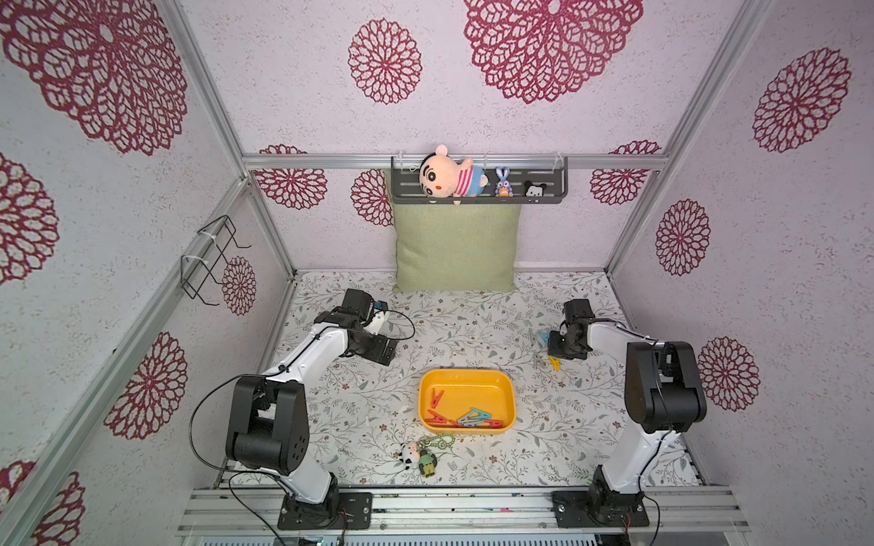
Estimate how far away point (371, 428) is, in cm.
88.2
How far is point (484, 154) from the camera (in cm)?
95.6
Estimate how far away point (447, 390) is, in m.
0.939
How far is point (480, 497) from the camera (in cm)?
78.4
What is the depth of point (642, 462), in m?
0.585
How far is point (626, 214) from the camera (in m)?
1.130
